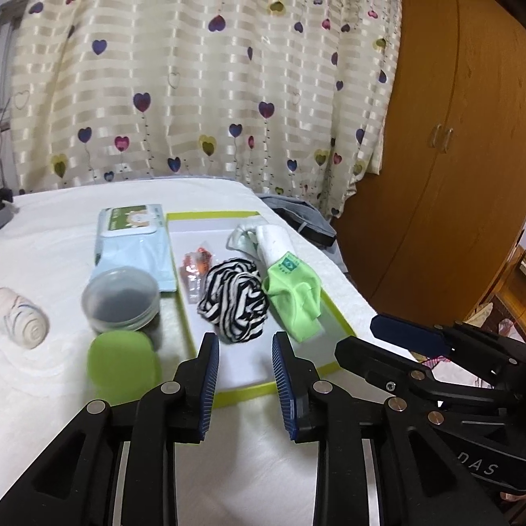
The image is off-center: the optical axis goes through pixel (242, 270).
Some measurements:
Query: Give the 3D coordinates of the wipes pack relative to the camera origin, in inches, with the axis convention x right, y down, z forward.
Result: [-4.5, -1.6, 9.4]
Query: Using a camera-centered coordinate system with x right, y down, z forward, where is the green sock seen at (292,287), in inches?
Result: [2.0, 0.5, 10.2]
